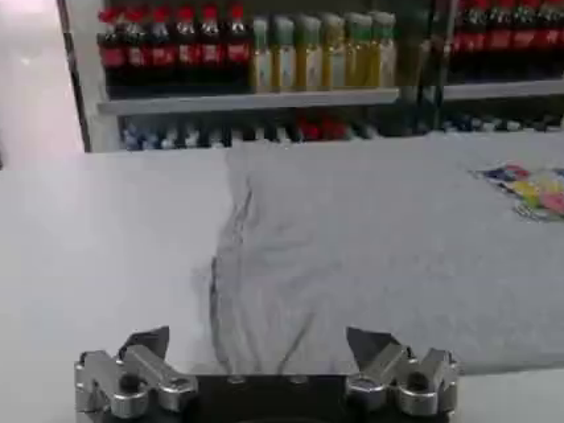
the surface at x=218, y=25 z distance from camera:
123 cm
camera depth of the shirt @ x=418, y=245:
35 cm
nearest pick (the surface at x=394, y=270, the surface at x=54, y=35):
the surface at x=394, y=270
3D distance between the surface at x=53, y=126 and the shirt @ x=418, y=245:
190 cm
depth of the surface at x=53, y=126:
184 cm
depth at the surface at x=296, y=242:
35 cm
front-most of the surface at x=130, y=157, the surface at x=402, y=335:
the surface at x=402, y=335
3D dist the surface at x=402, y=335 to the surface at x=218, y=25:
117 cm
